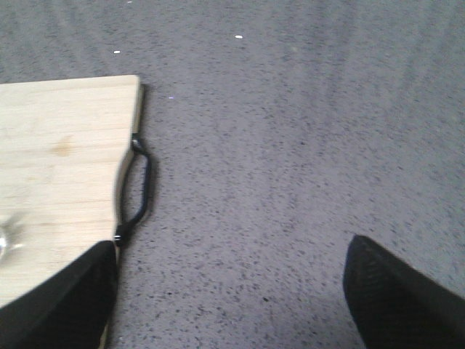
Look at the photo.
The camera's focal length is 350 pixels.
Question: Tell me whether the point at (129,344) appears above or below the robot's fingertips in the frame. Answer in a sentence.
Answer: In the frame, the point at (129,344) is below the robot's fingertips.

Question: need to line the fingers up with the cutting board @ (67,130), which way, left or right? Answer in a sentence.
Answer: For alignment with the cutting board, the direction of travel is left.

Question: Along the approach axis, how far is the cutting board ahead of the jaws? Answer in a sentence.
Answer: The fingertips would come level with the cutting board after a forward move of 0.246 m.

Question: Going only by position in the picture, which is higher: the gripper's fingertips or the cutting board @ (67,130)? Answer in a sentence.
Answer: In the picture, the cutting board @ (67,130) appears higher than the gripper's fingertips.

